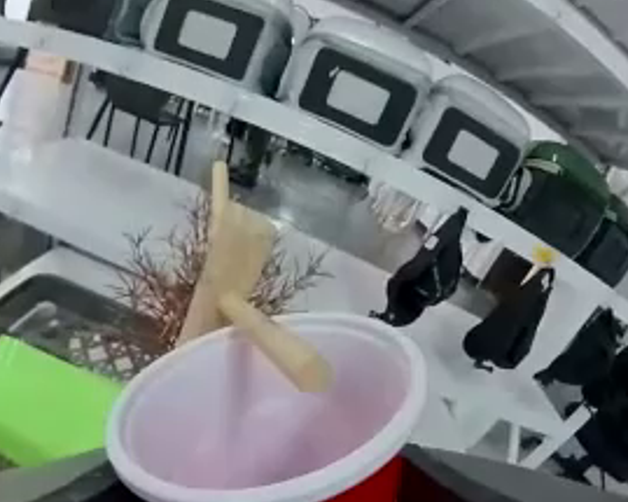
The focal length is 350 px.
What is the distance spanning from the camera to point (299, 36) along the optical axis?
2.337 feet

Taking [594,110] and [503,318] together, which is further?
[594,110]

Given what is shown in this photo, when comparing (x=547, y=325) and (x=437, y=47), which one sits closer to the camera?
(x=437, y=47)

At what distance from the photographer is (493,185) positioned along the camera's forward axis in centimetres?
81.9

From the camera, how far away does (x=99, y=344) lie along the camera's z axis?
17.73 inches

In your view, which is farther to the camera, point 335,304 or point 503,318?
point 335,304

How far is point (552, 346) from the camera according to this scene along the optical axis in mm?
1219

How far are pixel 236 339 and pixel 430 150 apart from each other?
2.574ft

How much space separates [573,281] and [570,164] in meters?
0.29

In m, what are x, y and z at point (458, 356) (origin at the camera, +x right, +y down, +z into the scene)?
(0.440, 0.310, 1.007)

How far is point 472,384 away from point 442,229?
51.6 centimetres

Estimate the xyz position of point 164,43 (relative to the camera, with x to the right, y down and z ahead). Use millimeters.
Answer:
(-318, -464, 681)

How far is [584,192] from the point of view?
2.602 feet

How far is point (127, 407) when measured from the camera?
0.07 meters

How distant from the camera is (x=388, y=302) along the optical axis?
2.247 feet

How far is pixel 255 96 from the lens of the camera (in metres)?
0.58

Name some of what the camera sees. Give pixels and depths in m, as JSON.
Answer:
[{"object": "mug tree", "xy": [220, 251], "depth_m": 0.129}]

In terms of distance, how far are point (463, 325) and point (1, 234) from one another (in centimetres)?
201.0
